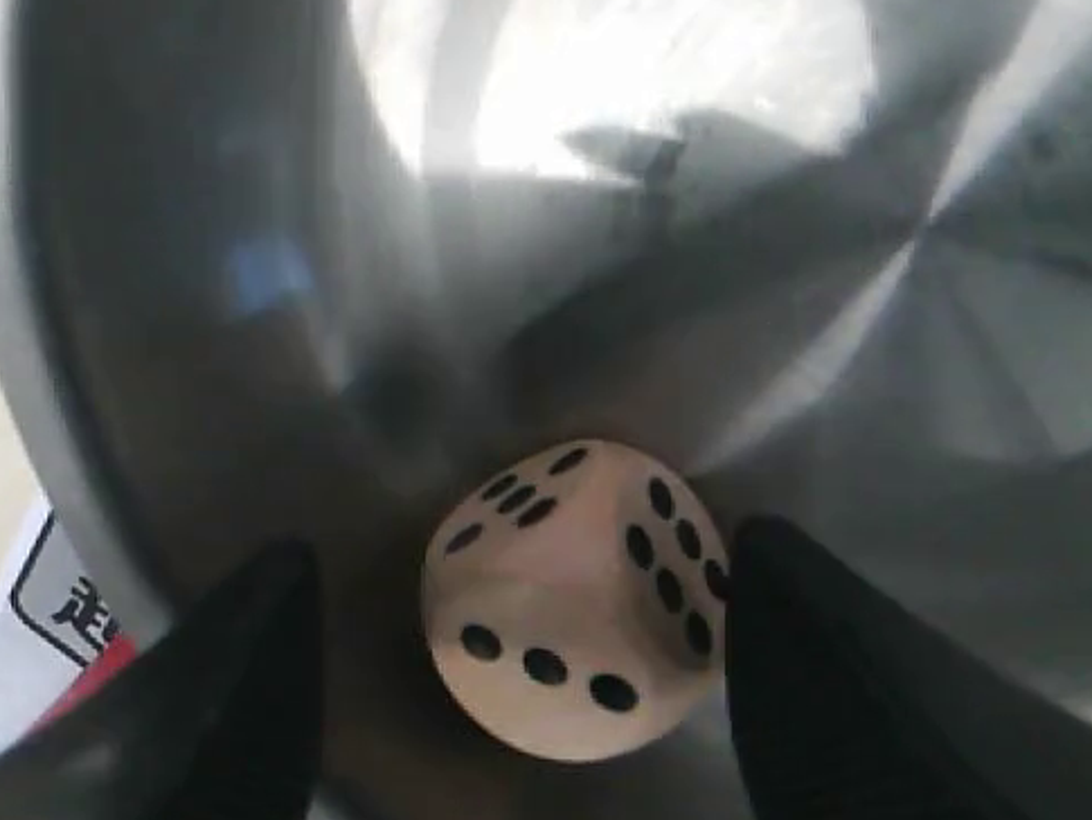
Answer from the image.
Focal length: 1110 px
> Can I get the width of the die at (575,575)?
It's about 1.5 inches across.
